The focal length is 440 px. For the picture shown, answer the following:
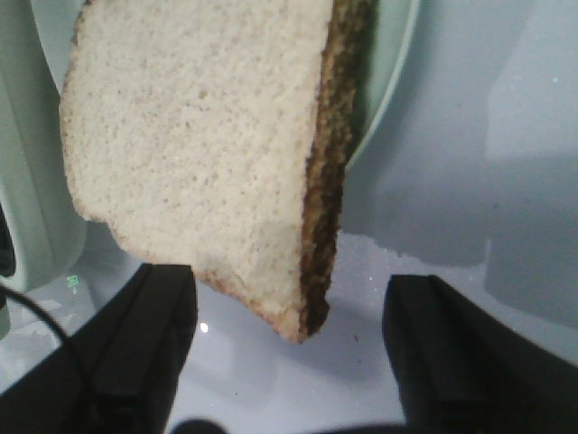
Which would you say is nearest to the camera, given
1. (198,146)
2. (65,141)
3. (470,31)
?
(470,31)

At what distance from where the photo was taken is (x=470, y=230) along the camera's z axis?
12.8 centimetres

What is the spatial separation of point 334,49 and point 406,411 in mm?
83

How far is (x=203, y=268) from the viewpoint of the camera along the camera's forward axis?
0.470ft

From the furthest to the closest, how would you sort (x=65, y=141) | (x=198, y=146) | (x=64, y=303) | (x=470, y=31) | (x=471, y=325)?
(x=64, y=303), (x=65, y=141), (x=198, y=146), (x=470, y=31), (x=471, y=325)

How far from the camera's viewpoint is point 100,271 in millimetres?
291

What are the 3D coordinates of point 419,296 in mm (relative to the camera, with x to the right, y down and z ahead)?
(30, 23, 101)

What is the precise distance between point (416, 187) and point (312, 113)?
4.5cm

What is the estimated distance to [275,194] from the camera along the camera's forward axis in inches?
4.78

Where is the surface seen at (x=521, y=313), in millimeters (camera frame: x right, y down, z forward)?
(65, 33, 126)

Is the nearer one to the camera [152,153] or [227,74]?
[227,74]

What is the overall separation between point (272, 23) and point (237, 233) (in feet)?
0.197

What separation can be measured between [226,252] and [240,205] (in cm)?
1.6

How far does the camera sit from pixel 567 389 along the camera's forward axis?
6.6 centimetres

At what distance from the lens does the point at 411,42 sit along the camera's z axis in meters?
0.124

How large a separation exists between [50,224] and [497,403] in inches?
8.03

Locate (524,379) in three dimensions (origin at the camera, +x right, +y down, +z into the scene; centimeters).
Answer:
(3.6, 2.8, 6.9)

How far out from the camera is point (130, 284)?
10.2 centimetres

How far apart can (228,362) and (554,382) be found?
0.597 feet

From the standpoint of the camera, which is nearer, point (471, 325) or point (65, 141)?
point (471, 325)

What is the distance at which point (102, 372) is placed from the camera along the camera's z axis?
0.246 feet

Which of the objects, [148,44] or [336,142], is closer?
[336,142]

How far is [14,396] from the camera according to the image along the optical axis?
0.068m
